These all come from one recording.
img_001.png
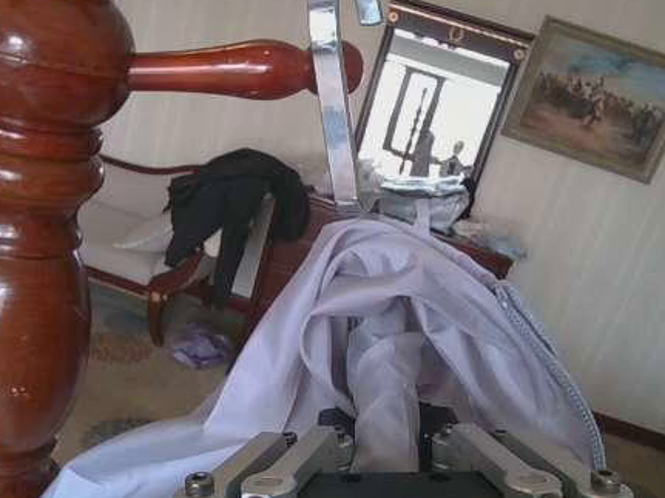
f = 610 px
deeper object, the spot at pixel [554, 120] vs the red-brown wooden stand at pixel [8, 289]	The spot at pixel [554, 120].
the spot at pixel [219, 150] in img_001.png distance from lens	11.4 feet.
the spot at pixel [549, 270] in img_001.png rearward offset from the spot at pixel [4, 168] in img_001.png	10.0 feet.
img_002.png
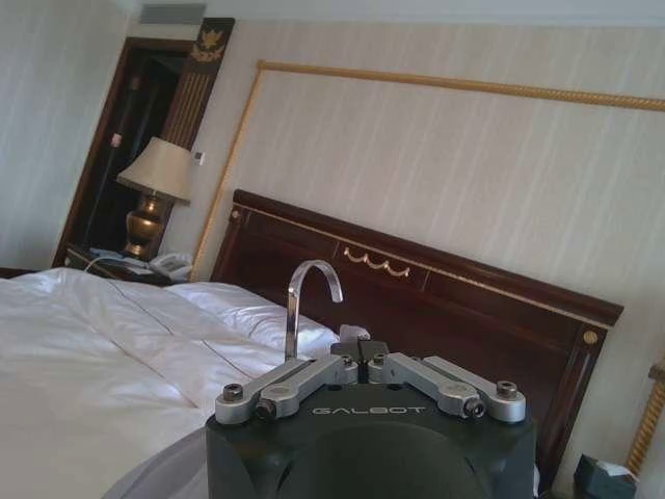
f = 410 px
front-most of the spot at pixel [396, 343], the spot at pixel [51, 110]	The spot at pixel [396, 343].
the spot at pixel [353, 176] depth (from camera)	7.0 feet.
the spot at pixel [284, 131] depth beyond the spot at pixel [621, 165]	2.7 feet.
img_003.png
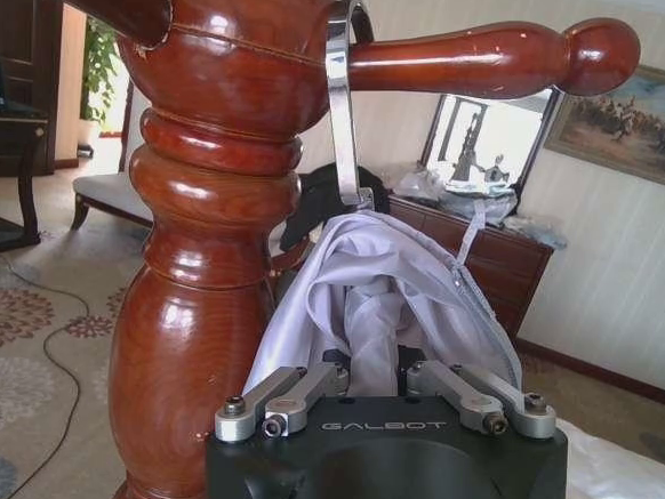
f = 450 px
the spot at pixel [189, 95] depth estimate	0.5 feet.
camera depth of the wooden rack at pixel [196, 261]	0.6 feet.
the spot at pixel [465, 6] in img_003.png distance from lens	9.4 feet.
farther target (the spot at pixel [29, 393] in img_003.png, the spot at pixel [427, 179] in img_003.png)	The spot at pixel [427, 179] in img_003.png.
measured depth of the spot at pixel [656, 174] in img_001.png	10.4 feet.
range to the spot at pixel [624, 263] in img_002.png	5.1 feet.
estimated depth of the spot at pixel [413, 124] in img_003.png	10.2 feet.
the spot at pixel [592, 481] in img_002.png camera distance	4.2 feet.
